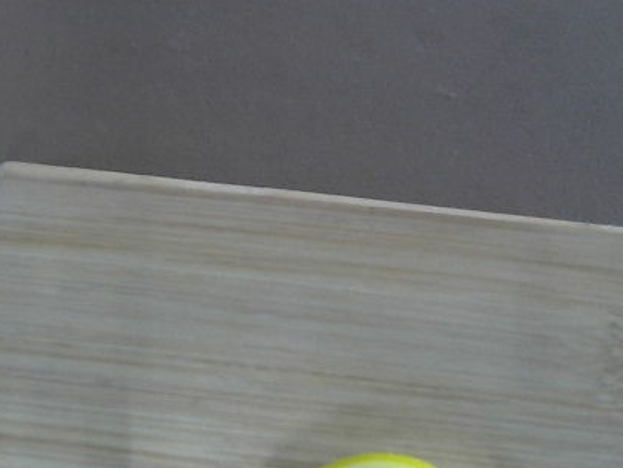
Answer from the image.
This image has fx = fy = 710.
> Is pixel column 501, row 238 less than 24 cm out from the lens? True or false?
true
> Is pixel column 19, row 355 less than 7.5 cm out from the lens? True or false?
false
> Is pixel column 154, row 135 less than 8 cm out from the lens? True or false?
false
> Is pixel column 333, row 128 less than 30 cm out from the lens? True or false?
true
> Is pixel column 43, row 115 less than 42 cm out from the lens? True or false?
true
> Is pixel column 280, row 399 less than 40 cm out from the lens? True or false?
true
